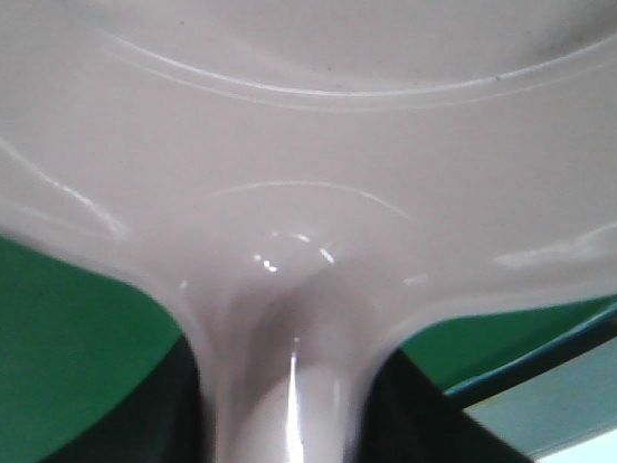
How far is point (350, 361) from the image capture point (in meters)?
0.125

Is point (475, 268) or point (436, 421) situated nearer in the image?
point (436, 421)

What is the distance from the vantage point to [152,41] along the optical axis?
0.384ft

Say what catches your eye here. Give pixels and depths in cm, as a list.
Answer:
- dustpan (301, 142): 12.0 cm

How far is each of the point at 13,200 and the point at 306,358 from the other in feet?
0.297

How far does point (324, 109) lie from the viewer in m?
0.120

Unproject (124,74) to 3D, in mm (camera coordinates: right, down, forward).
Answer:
(-40, -34, 117)

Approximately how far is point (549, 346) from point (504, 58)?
0.117 m

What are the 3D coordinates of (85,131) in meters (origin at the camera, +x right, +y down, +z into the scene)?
(-0.047, -0.021, 0.114)

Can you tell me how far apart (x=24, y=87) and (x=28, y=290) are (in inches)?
4.78

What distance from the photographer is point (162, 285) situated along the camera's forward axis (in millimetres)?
130

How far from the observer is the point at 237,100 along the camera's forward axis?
0.127m

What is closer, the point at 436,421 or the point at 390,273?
the point at 436,421

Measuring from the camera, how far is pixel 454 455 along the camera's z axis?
7.2 cm

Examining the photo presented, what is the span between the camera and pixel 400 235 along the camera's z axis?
0.112 metres

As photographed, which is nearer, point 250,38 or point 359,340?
point 359,340

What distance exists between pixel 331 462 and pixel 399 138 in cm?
7.1

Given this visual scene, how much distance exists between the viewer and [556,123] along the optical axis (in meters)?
0.113
